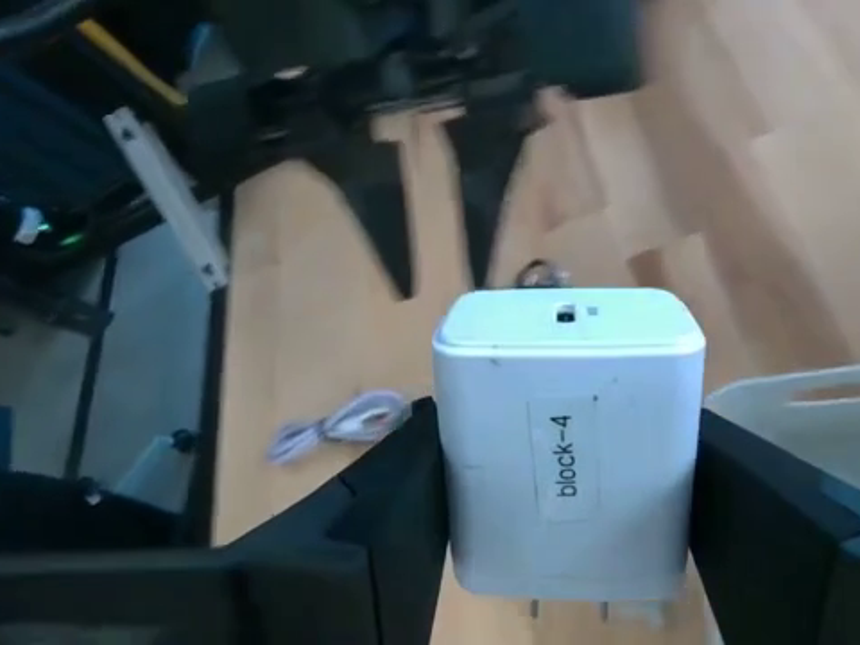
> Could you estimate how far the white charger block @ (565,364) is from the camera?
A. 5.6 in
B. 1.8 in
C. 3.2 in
C
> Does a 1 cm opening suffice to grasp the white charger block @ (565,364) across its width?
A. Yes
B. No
B
